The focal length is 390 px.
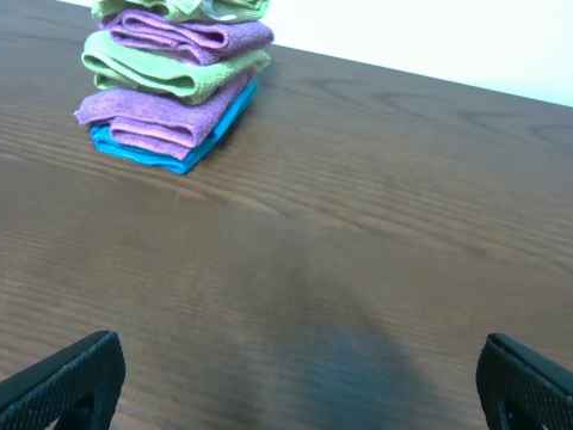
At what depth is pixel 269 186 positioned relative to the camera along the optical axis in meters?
0.348

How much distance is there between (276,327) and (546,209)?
30.3cm

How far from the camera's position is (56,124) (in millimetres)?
375

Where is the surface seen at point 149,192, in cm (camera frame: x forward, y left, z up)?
(32.5, 11.3, 1.8)

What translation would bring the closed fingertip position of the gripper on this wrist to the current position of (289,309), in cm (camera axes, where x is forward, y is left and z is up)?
(16.7, 0.0, -3.0)

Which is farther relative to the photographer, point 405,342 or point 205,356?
point 405,342

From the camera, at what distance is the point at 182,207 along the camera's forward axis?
1.042ft

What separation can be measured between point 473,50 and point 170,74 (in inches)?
17.89

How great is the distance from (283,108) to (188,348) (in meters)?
0.300

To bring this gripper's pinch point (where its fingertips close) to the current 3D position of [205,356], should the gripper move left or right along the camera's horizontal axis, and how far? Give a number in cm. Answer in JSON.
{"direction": "left", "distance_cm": 5.0}

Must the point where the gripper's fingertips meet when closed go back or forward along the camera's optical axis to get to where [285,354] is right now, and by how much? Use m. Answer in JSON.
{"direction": "forward", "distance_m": 0.145}

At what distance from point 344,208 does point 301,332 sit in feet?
0.421

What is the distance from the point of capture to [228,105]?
1.234ft

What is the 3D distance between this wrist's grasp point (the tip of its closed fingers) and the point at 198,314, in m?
0.171

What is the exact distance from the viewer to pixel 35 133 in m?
0.362

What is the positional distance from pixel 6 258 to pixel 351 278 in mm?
239

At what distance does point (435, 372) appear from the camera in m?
0.243

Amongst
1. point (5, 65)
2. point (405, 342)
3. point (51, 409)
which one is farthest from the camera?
point (5, 65)

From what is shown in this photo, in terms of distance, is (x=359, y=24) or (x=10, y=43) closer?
(x=10, y=43)

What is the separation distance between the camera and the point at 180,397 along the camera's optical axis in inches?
8.48

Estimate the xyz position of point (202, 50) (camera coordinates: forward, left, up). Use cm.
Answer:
(32.2, 6.9, 13.6)

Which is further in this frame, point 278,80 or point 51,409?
point 278,80

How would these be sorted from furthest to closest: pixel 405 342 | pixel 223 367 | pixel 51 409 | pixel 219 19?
pixel 219 19 > pixel 405 342 > pixel 223 367 > pixel 51 409

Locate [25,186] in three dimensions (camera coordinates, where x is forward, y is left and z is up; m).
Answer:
(0.313, 0.207, 0.022)

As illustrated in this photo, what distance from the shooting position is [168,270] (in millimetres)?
274

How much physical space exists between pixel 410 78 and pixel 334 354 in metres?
0.446

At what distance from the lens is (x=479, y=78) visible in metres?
0.577
